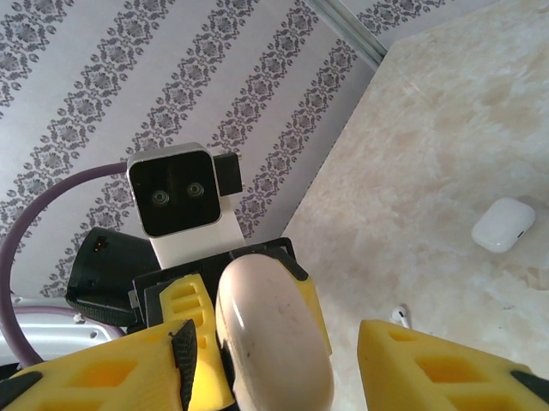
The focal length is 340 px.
Bucketing x into two bins where bin 0 is the left half, which does the white charging case at (509, 217) fall in, column 0 or column 1?
Column 1

Moving sideways at a steady speed, the white charging case at (509, 217) would exit the picture quickest by heading which way, right or left?
Right

